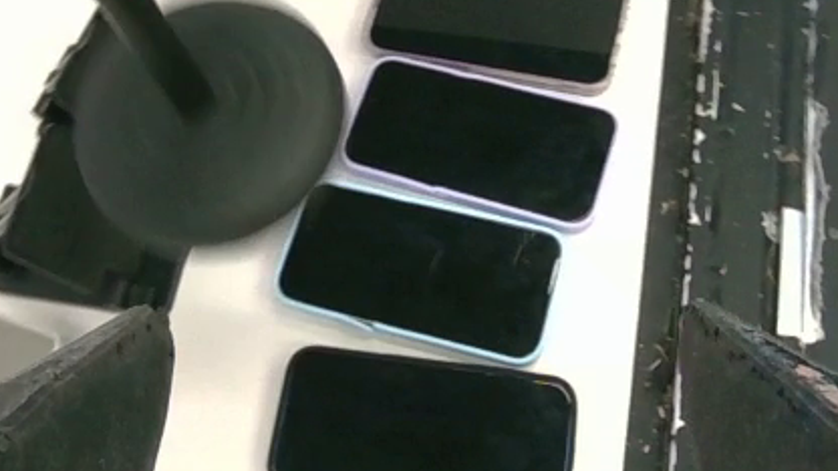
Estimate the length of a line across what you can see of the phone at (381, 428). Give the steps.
Physical span ~ 15.0 cm
Endpoints: (278, 413), (571, 457)
Apparent span = sqrt((571 - 278)**2 + (457 - 413)**2) = 296 px
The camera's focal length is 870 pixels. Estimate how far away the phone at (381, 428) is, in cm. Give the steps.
Depth = focal length * physical span / apparent span = 870 * 15.0 / 296 = 44.1 cm
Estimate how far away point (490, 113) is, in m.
0.493
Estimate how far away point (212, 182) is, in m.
0.332
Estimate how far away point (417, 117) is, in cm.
49.8
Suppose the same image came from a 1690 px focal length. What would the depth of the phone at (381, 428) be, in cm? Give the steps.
Depth = focal length * physical span / apparent span = 1690 * 15.0 / 296 = 85.6 cm
